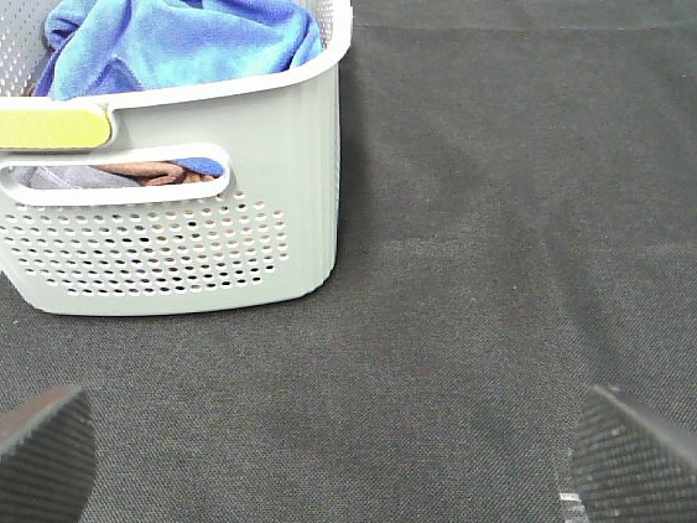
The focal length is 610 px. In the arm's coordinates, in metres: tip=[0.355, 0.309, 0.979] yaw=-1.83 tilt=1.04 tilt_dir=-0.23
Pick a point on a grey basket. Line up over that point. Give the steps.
Grey basket: at (167, 237)
Spot straight below the gripper: below the picture
Error right in the picture ≈ -0.107 m
Error up in the picture ≈ 0.195 m
Picture right, in the arm's axes = (cos(yaw), sin(yaw)) = (cos(-1.83), sin(-1.83)) = (-0.256, -0.967)
Picture up, in the arm's axes = (-sin(yaw), cos(yaw)) = (0.967, -0.256)
Move = error right × picture right + error up × picture up = -0.107 × (-0.256, -0.967) + 0.195 × (0.967, -0.256) = (0.216, 0.054) m
Goal = tip + move = (0.355, 0.309) + (0.216, 0.054) = (0.571, 0.363) m
Distance to move = √(0.216² + 0.054²) = 0.223 m
Already lined up (within 0.02 m)? 0.223 ≥ 0.02, so no
